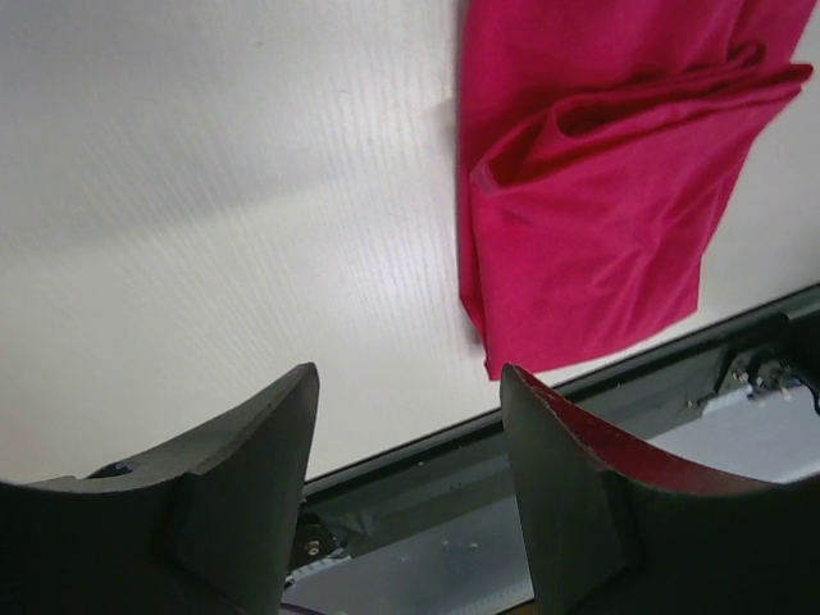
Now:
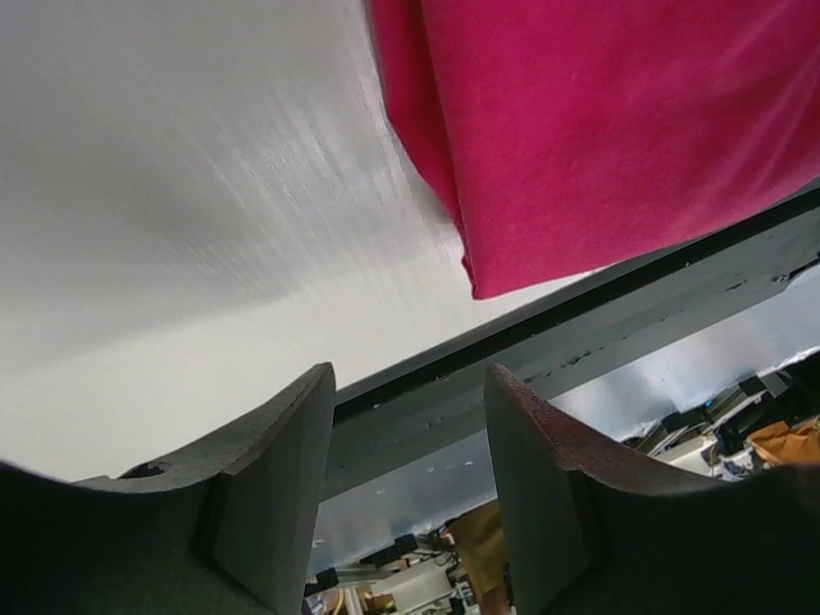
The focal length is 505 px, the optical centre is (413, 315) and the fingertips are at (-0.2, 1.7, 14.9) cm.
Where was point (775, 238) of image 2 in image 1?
[676, 374]
